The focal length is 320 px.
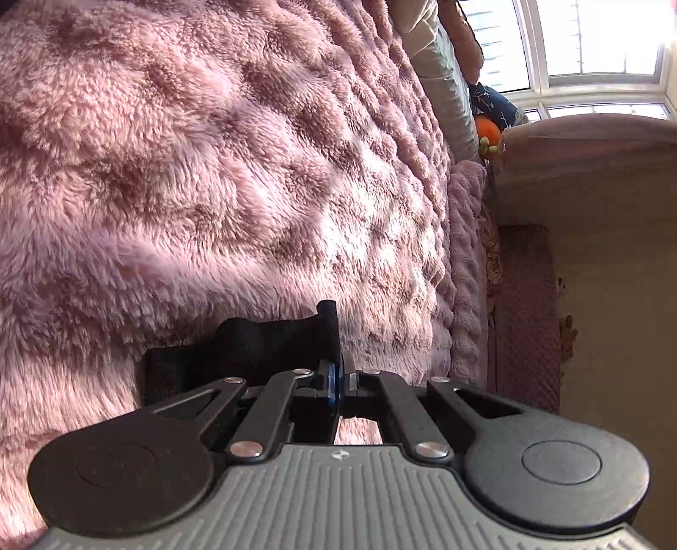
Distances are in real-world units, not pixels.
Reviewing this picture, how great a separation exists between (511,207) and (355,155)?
5.528 ft

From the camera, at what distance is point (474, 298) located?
881mm

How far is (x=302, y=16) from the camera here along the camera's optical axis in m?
0.243

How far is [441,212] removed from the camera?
0.734 meters

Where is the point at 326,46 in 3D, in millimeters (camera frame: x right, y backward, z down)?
(-15, -283, -269)

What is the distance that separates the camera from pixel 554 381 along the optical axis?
161.6 cm

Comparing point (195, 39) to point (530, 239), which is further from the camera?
point (530, 239)

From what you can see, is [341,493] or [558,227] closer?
[341,493]

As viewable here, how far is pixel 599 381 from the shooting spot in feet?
5.296

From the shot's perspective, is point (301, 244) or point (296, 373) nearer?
point (296, 373)

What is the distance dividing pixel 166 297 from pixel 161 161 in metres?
0.070

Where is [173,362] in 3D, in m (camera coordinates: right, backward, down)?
(-0.082, -0.138, 0.038)

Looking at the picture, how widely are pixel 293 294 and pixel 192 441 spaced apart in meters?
0.164

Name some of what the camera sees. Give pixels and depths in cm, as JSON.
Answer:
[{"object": "pants", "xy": [254, 347], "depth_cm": 16.0}, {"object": "shaggy pink blanket", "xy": [212, 169], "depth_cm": 16.8}]

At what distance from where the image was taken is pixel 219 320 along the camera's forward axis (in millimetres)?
168

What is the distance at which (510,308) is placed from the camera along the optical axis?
1814 millimetres

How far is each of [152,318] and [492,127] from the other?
5.237ft

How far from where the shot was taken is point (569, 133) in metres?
1.076
